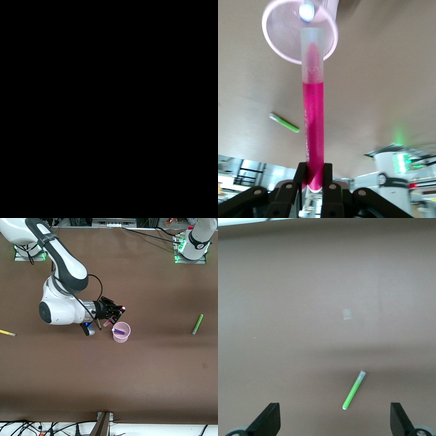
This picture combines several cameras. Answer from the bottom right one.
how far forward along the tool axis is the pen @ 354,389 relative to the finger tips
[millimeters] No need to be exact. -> 385 mm.
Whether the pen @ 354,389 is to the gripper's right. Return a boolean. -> True
